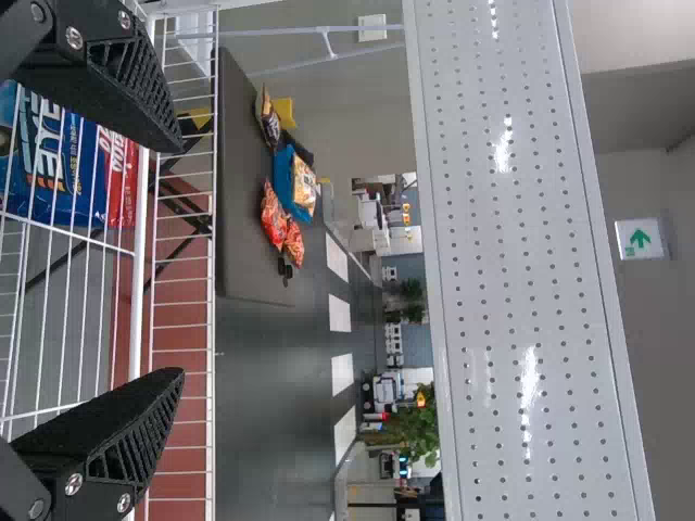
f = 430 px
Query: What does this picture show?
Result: It is a sideways view from a gripper beside a white wire rack and a perforated metal panel, with snack bags on a dark surface and an office-like room in the background.
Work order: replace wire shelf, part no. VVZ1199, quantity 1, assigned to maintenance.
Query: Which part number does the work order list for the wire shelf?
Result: The work order lists part number VVZ1199.
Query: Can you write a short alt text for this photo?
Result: Sideways view past black gripper fingers and a white wire rack toward colorful packets in an indoor space.
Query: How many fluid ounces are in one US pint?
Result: 16 fluid ounces
Query: the surface at (60, 187) or the dark folding table seen at (241, 163) nearer to camera
Answer in a sentence.
Result: The surface at (60, 187) is nearer.
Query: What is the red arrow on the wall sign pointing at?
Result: The arrow is green, not red.
